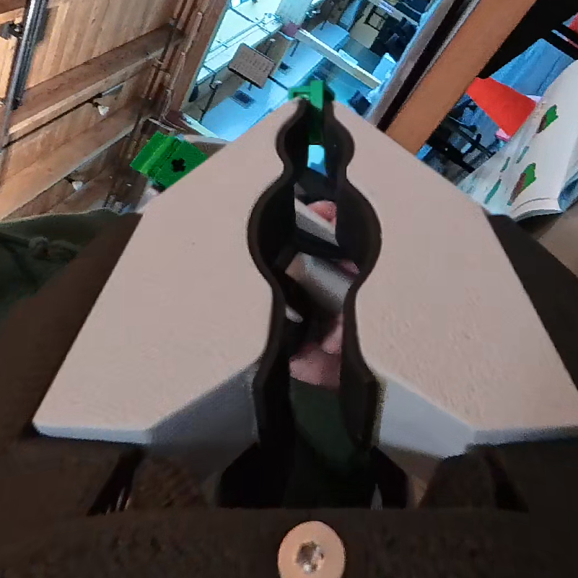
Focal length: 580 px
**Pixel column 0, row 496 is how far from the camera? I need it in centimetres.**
6.7 cm.

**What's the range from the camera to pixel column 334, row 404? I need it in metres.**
0.298 m.

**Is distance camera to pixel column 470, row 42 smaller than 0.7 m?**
Yep.

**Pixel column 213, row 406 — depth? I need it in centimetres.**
7.3 cm.

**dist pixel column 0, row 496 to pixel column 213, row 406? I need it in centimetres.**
2.2 cm.

